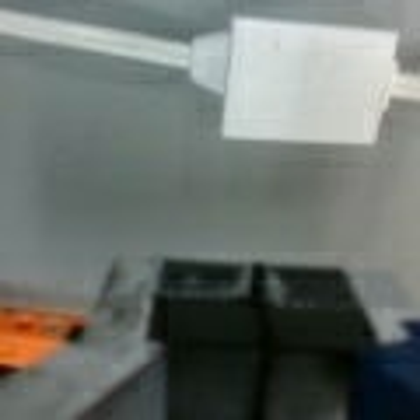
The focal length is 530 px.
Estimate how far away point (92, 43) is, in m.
0.152
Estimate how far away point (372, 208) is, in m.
0.180
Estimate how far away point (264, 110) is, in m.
0.142
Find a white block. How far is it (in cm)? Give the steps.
Location: (288, 82)
Opposite edges: (227, 77), (391, 92)
Size in the image = sqrt((391 - 227)^2 + (92 - 77)^2) = 165 px
Actual size: about 4.5 cm
Depth = focal length * actual size / size in the image = 530 * 4.5 / 165 = 14.5 cm
